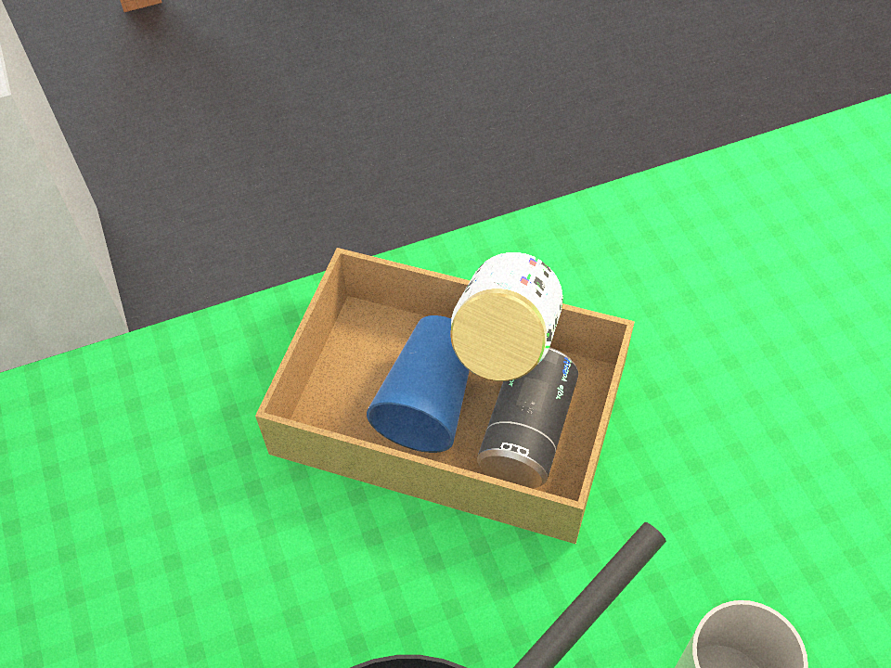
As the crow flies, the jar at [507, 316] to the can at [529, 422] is 11 centimetres.
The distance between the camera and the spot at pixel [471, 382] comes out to 103 centimetres.
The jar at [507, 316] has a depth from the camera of 88 centimetres.
